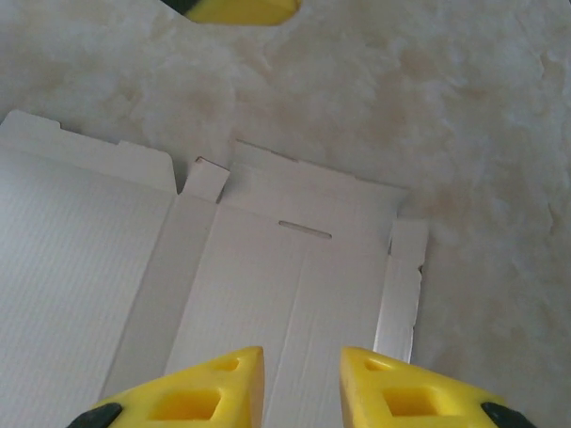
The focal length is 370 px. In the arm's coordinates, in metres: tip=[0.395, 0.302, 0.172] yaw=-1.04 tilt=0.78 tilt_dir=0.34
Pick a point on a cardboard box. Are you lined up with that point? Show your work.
Cardboard box: pixel (134, 280)
Spot straight below the gripper: (255, 352)
Offset right in the image ≈ -0.079 m
Offset up in the image ≈ 0.044 m
Image right, in the arm's axes = (cos(yaw), sin(yaw)) = (cos(-1.04), sin(-1.04)) = (0.506, -0.862)
Image up, in the arm's axes = (-sin(yaw), cos(yaw)) = (0.862, 0.506)
Move = offset right * image right + offset up * image up = -0.079 * (0.506, -0.862) + 0.044 * (0.862, 0.506) = (-0.002, 0.090) m
Goal = tip + move = (0.395, 0.302) + (-0.002, 0.090) = (0.393, 0.392) m
Length of the move = sqrt((-0.002)^2 + 0.090^2) = 0.090 m
Lined up (within 0.02 m)? 0.090 >= 0.02, so no
